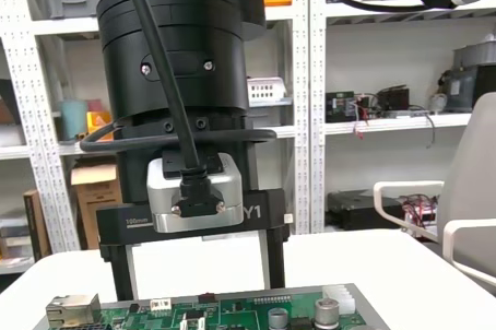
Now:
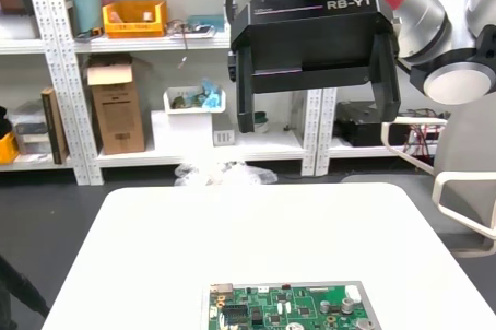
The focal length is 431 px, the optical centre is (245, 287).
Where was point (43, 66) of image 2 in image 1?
[28, 170]
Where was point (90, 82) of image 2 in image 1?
[73, 182]
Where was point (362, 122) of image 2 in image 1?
[353, 208]
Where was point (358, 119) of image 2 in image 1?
[350, 205]
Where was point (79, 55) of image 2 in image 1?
[64, 157]
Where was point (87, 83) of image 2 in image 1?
[71, 183]
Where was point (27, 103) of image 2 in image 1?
[14, 209]
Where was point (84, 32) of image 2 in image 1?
[71, 138]
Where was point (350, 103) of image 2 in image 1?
[339, 192]
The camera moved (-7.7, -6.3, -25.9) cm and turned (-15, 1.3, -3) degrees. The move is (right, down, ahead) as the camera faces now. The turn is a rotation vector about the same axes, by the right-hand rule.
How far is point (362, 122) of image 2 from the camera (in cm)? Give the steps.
Same point in image 1: (353, 208)
Lens distortion: small
With the camera's turn undone = (353, 208) rotated by (15, -1.3, 3) degrees = (359, 90)
Disparity in y = 90 - 122 = -32 px
Pixels from centre = 90 - 287 = -197 px
Depth = (focal length × move down - pixels from centre × move ahead) / disparity = (431 × (-6.3) - (-197) × (-25.9)) / (-32) = (-2715.3 - 5102.3) / (-32) = -7817.6 / (-32) = 244.3 cm
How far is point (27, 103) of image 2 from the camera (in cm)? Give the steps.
Same point in image 1: (14, 209)
Lens distortion: small
With the camera's turn undone = (14, 209) rotated by (15, -1.3, 3) degrees = (-13, 68)
Disparity in x = -13 - 27 = -40 px
Pixels from centre = -13 - 245 = -258 px
Depth = (focal length × move right - pixels from centre × move ahead) / disparity = (431 × (-7.7) - (-258) × (-25.9)) / (-40) = (-3318.7 - 6682.2) / (-40) = -10000.9 / (-40) = 250.0 cm
